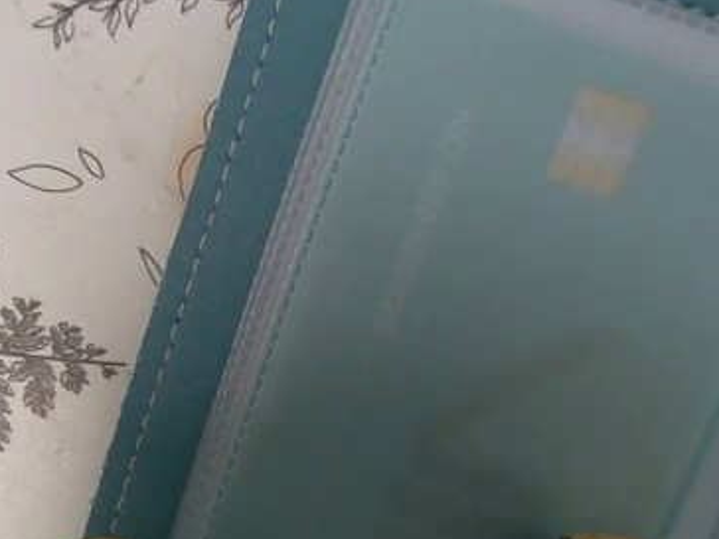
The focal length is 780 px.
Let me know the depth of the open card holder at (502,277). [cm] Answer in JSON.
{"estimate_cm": 9.3}
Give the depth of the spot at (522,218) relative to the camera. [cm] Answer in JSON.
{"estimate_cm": 9.2}
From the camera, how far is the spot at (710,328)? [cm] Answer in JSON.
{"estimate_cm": 9.3}
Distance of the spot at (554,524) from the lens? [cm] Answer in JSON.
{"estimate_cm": 9.6}
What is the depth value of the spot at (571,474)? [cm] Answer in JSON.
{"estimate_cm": 9.5}
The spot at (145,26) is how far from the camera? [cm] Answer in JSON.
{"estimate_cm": 9.7}
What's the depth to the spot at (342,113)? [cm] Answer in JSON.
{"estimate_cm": 9.2}
